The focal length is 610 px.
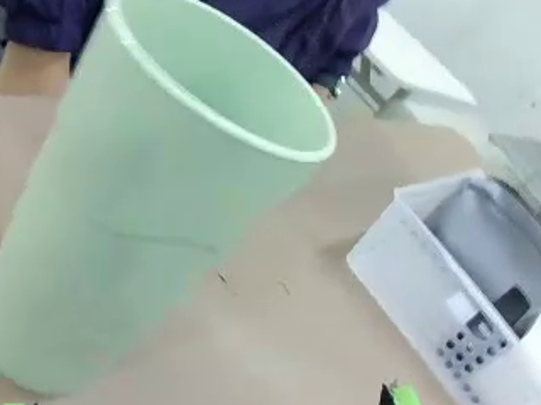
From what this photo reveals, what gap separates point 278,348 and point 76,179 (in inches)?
8.70

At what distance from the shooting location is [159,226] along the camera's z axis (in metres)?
0.183

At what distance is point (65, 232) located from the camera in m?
0.191

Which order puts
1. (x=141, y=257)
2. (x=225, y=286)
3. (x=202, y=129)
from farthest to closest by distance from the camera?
(x=225, y=286) → (x=141, y=257) → (x=202, y=129)

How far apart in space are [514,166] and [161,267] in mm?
1742

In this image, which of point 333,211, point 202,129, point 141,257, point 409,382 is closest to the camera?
point 202,129

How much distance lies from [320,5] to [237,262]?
366mm

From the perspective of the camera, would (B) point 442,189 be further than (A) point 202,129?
Yes

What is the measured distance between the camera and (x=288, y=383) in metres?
0.354

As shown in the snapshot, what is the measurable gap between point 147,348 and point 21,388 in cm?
7.8

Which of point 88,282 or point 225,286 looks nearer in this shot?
point 88,282

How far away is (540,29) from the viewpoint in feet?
10.222

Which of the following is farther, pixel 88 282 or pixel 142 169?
pixel 88 282

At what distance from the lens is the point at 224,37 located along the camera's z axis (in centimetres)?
22.7

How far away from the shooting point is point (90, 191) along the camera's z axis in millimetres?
180

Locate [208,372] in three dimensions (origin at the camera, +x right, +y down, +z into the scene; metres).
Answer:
(-0.032, 0.091, 0.320)

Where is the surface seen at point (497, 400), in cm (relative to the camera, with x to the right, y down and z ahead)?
(18.1, 15.0, 43.8)

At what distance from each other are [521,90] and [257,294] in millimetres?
3234

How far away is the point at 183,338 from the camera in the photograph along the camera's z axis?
32.6cm

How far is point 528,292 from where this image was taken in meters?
0.588

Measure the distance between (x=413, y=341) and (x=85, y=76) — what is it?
0.373m

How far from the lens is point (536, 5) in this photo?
10.228 ft

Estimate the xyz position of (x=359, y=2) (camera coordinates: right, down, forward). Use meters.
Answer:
(0.107, -0.229, 0.679)
